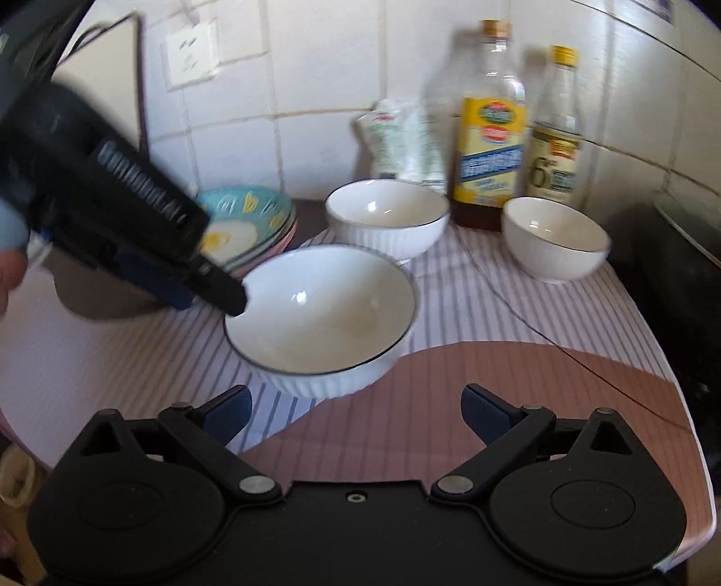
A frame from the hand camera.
depth reading for the point at x=247, y=103:
39.0 cm
distance from camera to the point at x=376, y=283:
23.5 cm
farther from viewpoint the point at x=360, y=40 vs the point at x=577, y=414:
the point at x=360, y=40
closest to lens, the point at x=618, y=235 or the point at x=498, y=457:
the point at x=498, y=457
camera-to-point at x=327, y=451 distance:
19.2 cm
range the point at x=577, y=414 to the point at x=618, y=235:
38.6 cm
straight-line distance the point at x=247, y=103 to the point at x=360, y=40:
18.2 cm
